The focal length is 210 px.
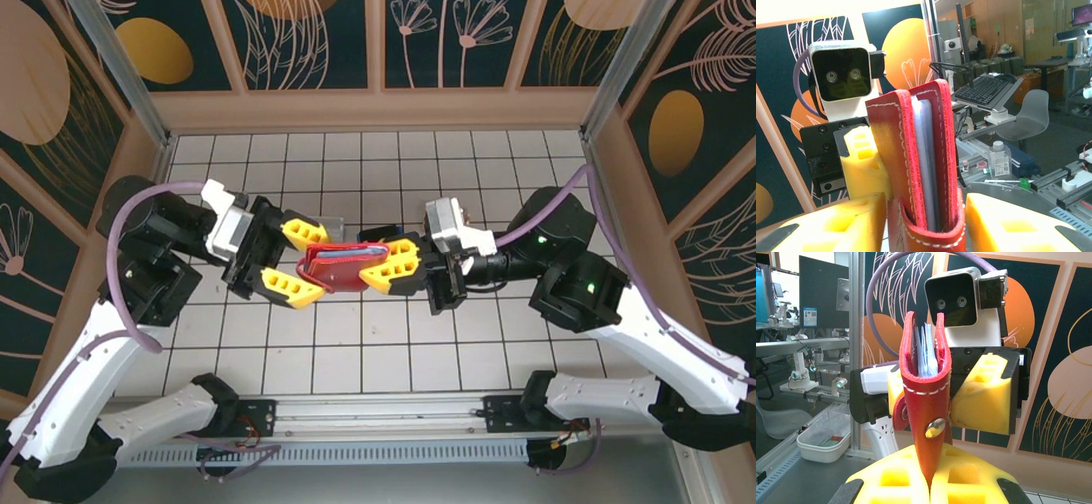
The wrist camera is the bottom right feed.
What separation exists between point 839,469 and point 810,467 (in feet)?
0.337

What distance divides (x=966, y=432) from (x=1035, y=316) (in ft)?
1.481

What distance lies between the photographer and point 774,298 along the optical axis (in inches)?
133.09

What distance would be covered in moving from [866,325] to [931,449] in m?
0.682

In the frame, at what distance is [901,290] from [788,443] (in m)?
0.734

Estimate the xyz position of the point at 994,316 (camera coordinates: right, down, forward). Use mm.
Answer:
(59, -53, 174)

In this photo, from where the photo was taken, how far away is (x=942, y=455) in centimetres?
7.8

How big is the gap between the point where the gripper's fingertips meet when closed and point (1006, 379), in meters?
0.061

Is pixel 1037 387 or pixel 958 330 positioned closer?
pixel 958 330

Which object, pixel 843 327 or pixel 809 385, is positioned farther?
pixel 809 385

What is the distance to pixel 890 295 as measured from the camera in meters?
0.650

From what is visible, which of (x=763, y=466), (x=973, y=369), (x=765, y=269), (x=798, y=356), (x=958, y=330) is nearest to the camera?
(x=973, y=369)

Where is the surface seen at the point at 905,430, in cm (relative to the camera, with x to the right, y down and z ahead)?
(-7.1, 19.5, 80.2)

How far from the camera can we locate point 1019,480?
2.633 ft

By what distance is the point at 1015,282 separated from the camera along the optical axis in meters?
0.591

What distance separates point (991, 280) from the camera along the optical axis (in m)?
0.157

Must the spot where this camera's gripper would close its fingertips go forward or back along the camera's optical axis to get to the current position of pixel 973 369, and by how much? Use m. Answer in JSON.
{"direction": "forward", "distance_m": 0.041}

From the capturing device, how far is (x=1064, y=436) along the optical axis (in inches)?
28.60

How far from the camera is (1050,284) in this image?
58.1cm

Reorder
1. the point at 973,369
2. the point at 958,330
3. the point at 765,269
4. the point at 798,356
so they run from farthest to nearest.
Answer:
the point at 765,269
the point at 798,356
the point at 958,330
the point at 973,369

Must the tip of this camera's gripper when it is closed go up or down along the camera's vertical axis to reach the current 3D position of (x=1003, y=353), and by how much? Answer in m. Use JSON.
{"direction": "up", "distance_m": 0.053}

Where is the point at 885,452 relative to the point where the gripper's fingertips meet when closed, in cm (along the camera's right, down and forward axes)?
(-9.0, 13.2, 38.2)

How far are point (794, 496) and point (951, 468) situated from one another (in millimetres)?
744

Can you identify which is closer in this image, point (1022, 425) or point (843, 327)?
point (1022, 425)

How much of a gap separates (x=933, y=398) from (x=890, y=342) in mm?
664

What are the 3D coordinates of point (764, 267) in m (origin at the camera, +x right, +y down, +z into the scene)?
(-2.506, -1.766, 3.242)

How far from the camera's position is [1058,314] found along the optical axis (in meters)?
0.603
